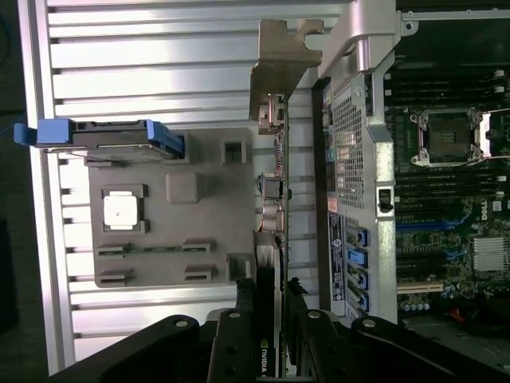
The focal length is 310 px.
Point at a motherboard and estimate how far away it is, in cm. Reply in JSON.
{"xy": [449, 115], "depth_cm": 41.2}
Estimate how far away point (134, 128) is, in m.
0.266
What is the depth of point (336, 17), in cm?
41.7
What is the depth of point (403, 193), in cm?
41.5
